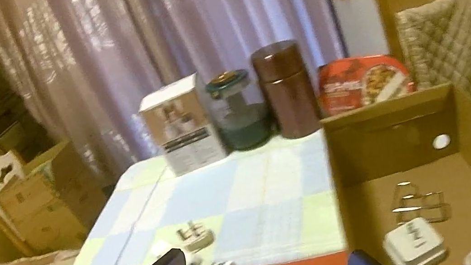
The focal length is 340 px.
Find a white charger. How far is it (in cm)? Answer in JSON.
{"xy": [412, 245], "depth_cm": 37.4}
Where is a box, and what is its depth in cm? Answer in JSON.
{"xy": [175, 112], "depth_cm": 71.4}
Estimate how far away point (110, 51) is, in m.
1.568
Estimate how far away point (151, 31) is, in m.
1.440
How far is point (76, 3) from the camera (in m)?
1.409
